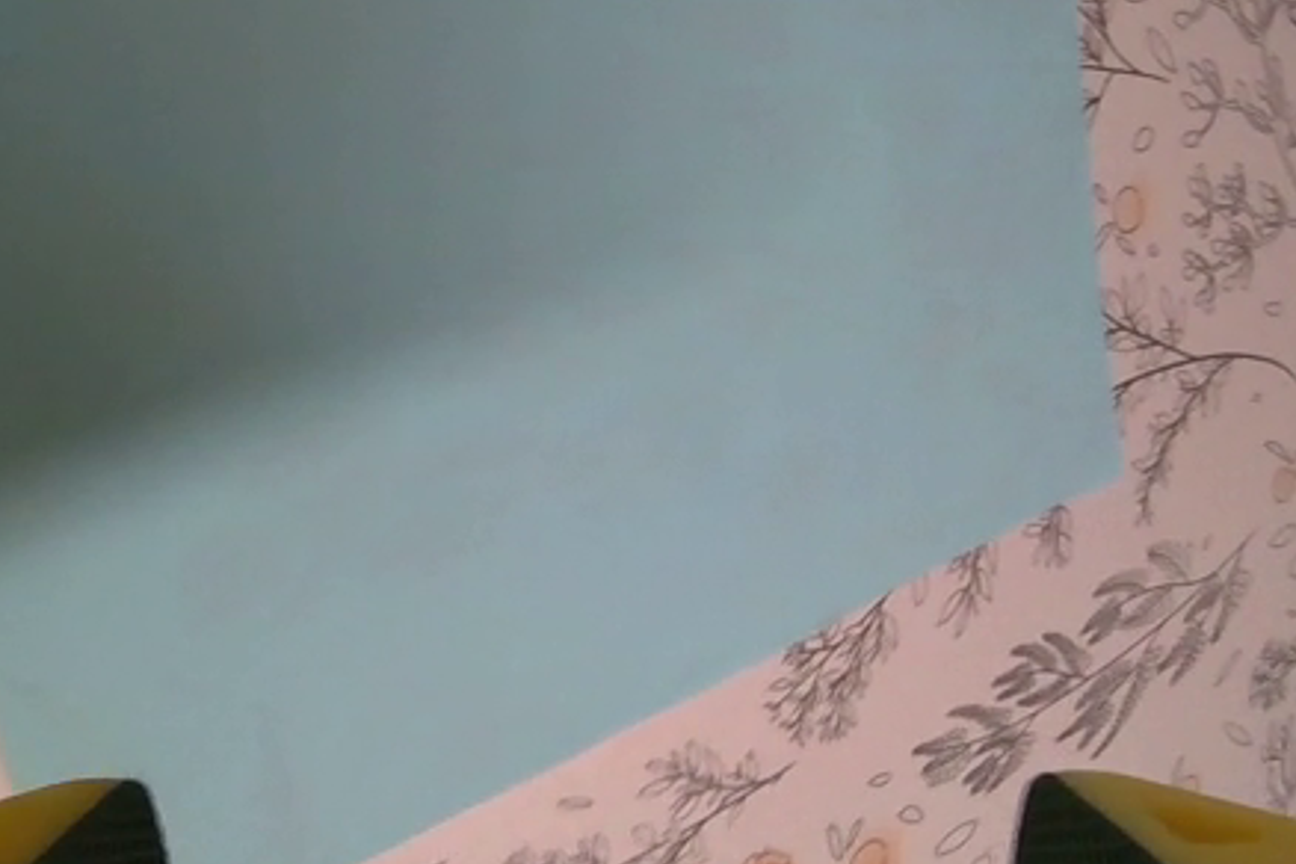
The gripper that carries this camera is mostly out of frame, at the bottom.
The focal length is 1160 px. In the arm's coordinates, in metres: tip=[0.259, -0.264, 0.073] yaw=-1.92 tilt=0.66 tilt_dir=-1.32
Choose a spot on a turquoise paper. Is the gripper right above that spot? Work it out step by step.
Turquoise paper: pixel (448, 176)
Spot straight below the gripper: (325, 647)
Error right in the picture ≈ 0.017 m
Error up in the picture ≈ 0.058 m
Picture right, in the arm's axes = (cos(yaw), sin(yaw)) = (cos(-1.92), sin(-1.92)) = (-0.342, -0.940)
Picture up, in the arm's axes = (-sin(yaw), cos(yaw)) = (0.940, -0.342)
Move = error right × picture right + error up × picture up = 0.017 × (-0.342, -0.940) + 0.058 × (0.940, -0.342) = (0.049, -0.036) m
Target = tip + move = (0.259, -0.264) + (0.049, -0.036) = (0.308, -0.300) m
Length of the move = √(0.049² + (-0.036)²) = 0.061 m
Lined up (within 0.02 m)? 0.061 ≥ 0.02, so no
